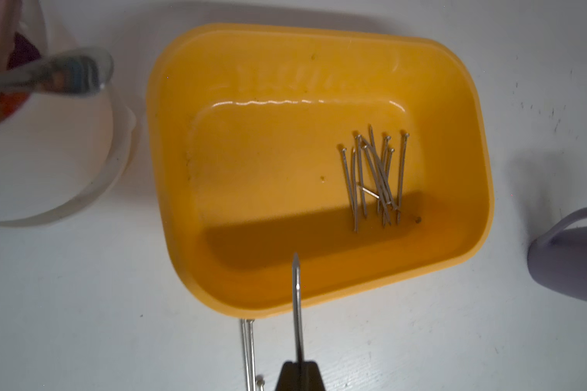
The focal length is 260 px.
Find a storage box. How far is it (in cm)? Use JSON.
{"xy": [460, 160], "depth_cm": 22.3}
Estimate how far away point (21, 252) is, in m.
0.169
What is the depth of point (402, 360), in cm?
25.5
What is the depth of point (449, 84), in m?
0.214
